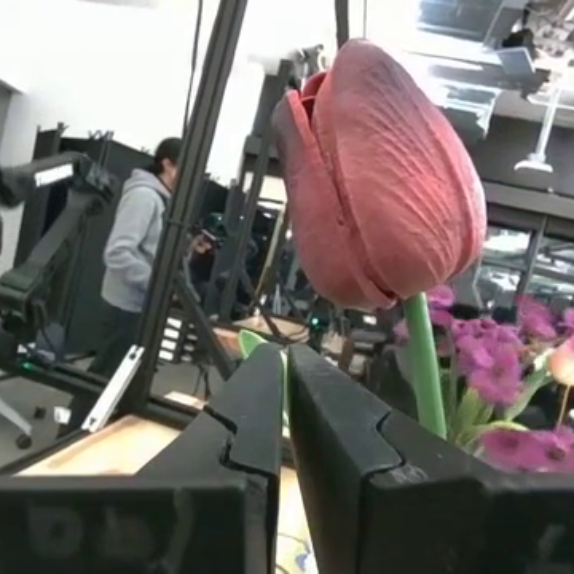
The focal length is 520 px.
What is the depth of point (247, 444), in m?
0.065
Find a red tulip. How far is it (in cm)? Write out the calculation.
Position in the image: (381, 180)
Edge pixels: (328, 71), (418, 292)
Size in pixels = sqrt((418 - 328)^2 + (292 - 71)^2) = 239 px
Actual size ≈ 4.2 cm
Depth = focal length * actual size / size in pixels = 520 * 4.2 / 239 = 9.1 cm
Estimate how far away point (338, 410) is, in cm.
7.4
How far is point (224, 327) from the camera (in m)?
1.976
